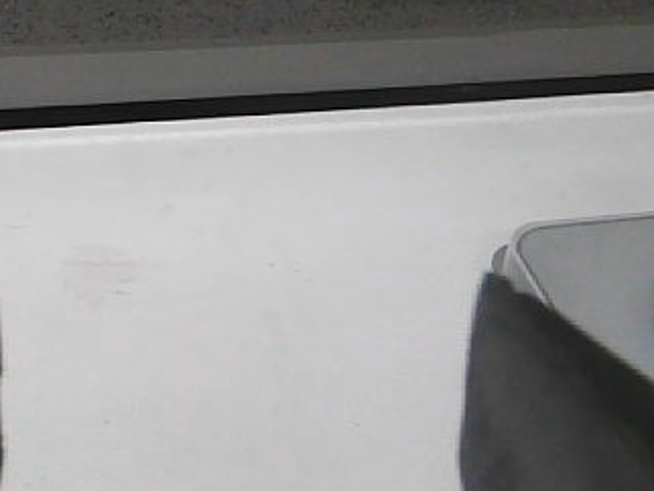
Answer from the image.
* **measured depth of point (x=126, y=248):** 50.6cm
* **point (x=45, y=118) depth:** 58.7cm
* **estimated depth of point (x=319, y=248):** 52.0cm
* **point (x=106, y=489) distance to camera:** 40.0cm
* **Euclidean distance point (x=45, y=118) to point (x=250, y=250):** 17.0cm
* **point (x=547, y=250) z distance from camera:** 47.8cm
